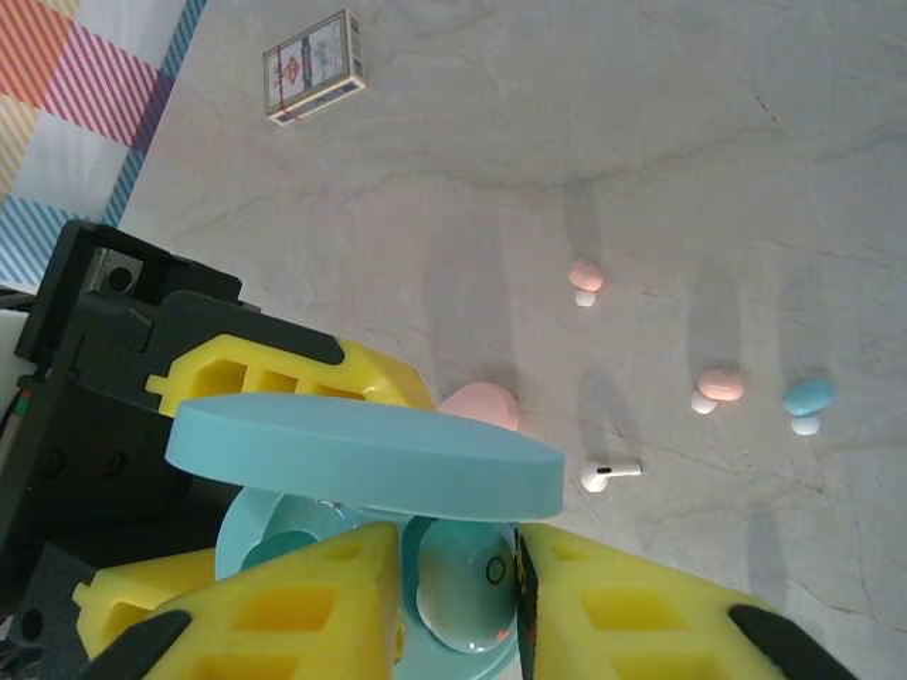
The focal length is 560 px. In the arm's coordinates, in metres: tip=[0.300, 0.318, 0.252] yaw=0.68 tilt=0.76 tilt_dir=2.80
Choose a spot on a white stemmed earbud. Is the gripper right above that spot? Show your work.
White stemmed earbud: pixel (597, 473)
Going straight down, the gripper lands at: (455, 551)
Offset right in the picture ≈ -0.026 m, ignoring height (the point only appears right of the landing spot because of the viewpoint)
Offset up in the picture ≈ -0.001 m
Picture right, in the arm's axes = (cos(yaw), sin(yaw)) = (cos(0.68), sin(0.68)) = (0.778, 0.629)
Picture up, in the arm's axes = (-sin(yaw), cos(yaw)) = (-0.629, 0.778)
Move = offset right × picture right + offset up × picture up = -0.026 × (0.778, 0.629) + (-0.001) × (-0.629, 0.778) = (-0.020, -0.017) m
New position = tip + move = (0.300, 0.318) + (-0.020, -0.017) = (0.280, 0.301) m
Length of the move = √((-0.020)² + (-0.017)²) = 0.026 m
Lined up (within 0.02 m)? 0.026 ≥ 0.02, so no
